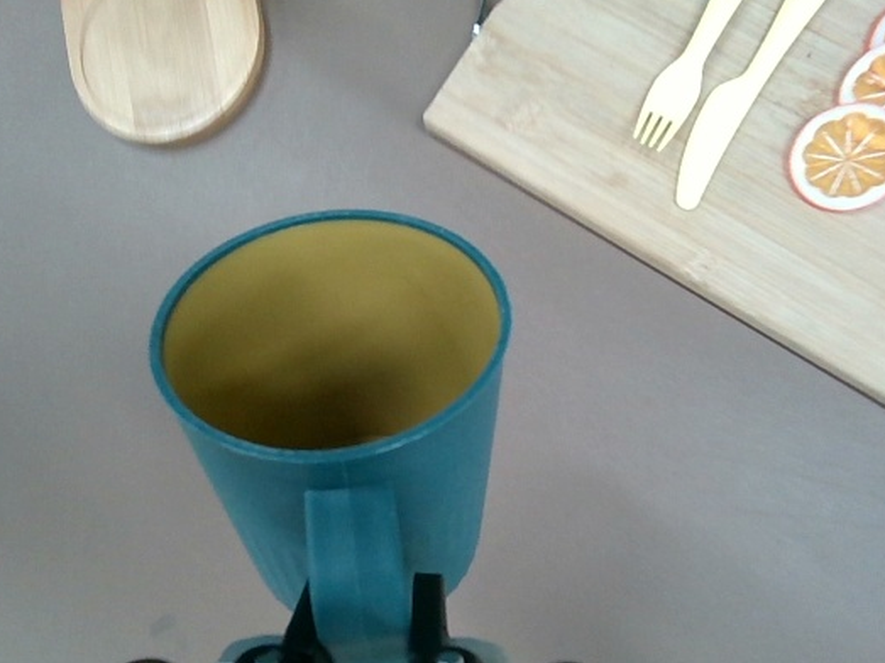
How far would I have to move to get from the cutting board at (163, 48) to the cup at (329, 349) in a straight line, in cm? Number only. 35.5
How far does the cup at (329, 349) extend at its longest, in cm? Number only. 11.1
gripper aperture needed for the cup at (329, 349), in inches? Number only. 2.8
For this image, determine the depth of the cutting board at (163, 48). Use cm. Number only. 43.4
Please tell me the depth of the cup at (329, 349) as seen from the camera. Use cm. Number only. 19.1
